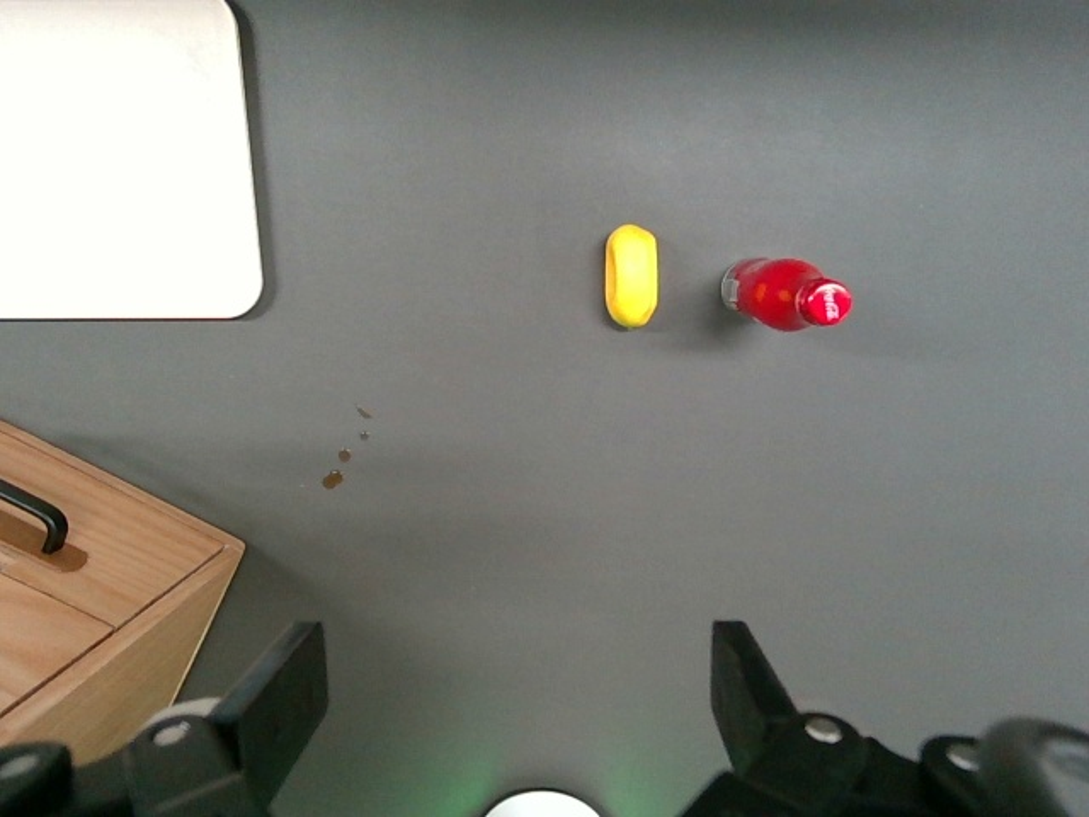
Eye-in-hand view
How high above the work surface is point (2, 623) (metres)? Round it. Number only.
0.19
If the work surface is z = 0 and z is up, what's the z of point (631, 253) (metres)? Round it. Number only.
0.04
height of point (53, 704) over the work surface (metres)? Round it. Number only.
0.23
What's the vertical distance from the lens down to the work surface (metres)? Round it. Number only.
0.57
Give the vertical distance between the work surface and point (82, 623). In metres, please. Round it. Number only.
0.17
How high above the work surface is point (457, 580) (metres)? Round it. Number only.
0.00
